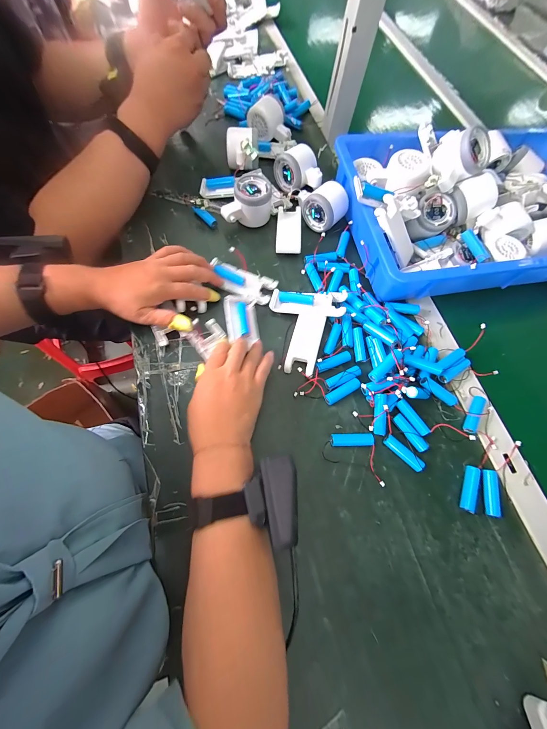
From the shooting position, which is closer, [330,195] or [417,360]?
[417,360]

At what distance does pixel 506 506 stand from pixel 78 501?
0.455 m

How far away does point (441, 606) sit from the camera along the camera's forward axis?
28.2 cm

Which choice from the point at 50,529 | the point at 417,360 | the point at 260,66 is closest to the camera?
the point at 50,529

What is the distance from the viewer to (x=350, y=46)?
1.335 feet

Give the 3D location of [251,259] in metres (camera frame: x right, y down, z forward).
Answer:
(-0.035, -0.166, 0.427)

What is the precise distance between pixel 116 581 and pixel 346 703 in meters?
0.241

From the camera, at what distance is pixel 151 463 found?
1.026ft

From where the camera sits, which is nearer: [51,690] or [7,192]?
[51,690]

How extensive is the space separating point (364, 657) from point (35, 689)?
0.874 feet

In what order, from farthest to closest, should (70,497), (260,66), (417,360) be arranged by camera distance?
(260,66), (417,360), (70,497)

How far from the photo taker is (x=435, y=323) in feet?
1.328

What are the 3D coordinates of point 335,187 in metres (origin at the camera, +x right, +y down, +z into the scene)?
(0.097, -0.275, 0.419)

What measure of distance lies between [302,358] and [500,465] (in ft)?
0.907

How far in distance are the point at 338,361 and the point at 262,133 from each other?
1.519 feet

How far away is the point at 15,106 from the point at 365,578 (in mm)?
836

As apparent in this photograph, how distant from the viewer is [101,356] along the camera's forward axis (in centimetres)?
111.6

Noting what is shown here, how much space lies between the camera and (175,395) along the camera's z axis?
0.346 meters

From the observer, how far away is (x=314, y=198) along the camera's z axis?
0.416 m

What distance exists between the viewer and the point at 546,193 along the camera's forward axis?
0.415 meters

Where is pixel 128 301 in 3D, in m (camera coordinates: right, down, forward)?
(-0.177, -0.077, 0.330)

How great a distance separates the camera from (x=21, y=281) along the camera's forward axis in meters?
0.295

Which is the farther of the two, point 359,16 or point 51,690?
point 359,16
